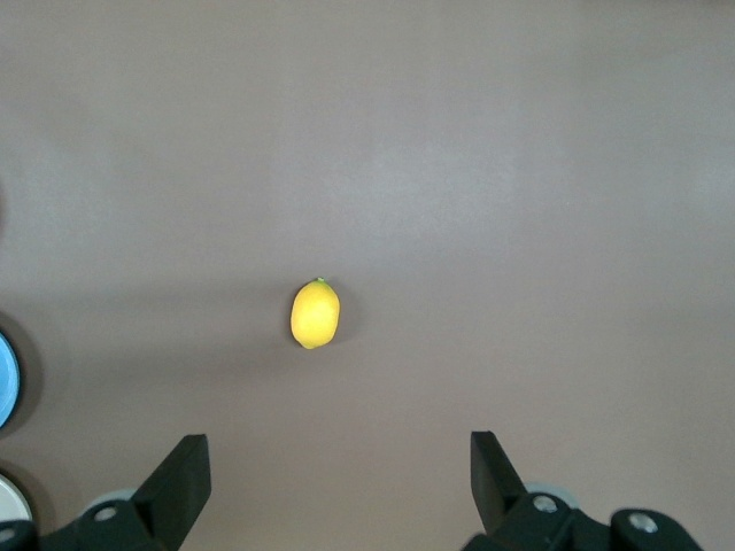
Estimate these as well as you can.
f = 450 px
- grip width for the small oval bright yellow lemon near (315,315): 6.0 centimetres.
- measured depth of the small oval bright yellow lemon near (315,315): 55.0 centimetres.
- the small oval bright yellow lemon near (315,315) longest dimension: 9.1 centimetres.
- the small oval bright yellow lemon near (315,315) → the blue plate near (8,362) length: 39.8 centimetres.
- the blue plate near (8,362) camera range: 56.1 centimetres.
